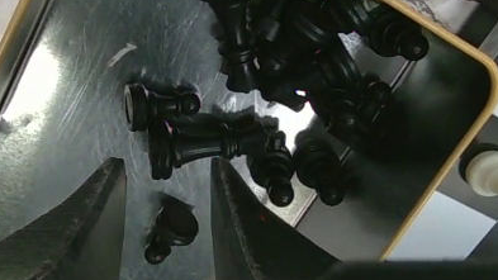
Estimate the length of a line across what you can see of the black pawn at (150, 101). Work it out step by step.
Real size ≈ 2.1 cm
Edge pixels: (125, 110), (185, 91)
Size in the image = √((185 - 125)² + (110 - 91)²) = 63 px
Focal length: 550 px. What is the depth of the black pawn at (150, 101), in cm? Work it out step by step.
Depth = focal length · real size / size in the image = 550 · 2.1 / 63 = 18.3 cm
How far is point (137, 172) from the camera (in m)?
0.194
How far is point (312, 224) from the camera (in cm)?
19.8
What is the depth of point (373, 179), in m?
0.175
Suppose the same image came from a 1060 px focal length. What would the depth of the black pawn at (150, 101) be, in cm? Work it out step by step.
Depth = focal length · real size / size in the image = 1060 · 2.1 / 63 = 35.3 cm
